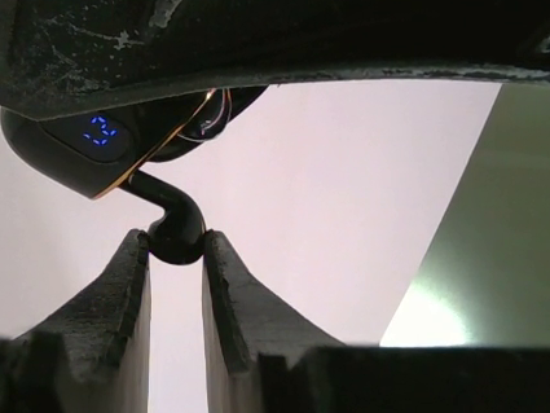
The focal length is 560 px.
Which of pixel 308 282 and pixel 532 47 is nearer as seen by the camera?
pixel 532 47

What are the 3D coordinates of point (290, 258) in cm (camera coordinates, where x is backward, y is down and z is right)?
(-88.0, 7.8, 2.0)

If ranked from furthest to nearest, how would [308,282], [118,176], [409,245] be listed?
[409,245] > [308,282] > [118,176]

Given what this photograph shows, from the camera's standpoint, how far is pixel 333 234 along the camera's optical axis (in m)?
0.910

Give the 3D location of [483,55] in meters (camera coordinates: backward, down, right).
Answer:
(-0.069, -0.018, 0.024)

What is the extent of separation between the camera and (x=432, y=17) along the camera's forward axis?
70 millimetres

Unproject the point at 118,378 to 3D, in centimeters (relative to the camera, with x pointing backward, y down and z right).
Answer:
(-6.3, 2.0, -1.8)

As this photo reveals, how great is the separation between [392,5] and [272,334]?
46 mm

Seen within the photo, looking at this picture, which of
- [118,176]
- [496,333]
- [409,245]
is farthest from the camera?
[496,333]

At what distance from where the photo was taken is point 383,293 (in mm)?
975

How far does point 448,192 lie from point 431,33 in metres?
0.974

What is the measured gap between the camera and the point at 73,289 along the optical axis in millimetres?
732

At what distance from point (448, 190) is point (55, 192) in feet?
2.142

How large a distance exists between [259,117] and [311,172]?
0.123m

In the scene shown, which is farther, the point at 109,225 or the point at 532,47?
the point at 109,225

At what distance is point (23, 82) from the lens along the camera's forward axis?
0.093 metres

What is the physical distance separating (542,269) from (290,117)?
110.9 centimetres

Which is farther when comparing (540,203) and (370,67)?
(540,203)

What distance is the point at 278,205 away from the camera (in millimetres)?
856

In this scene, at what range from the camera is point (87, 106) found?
0.096m

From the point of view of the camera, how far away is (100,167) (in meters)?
0.118

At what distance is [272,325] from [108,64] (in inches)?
1.91

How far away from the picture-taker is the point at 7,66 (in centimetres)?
9.0
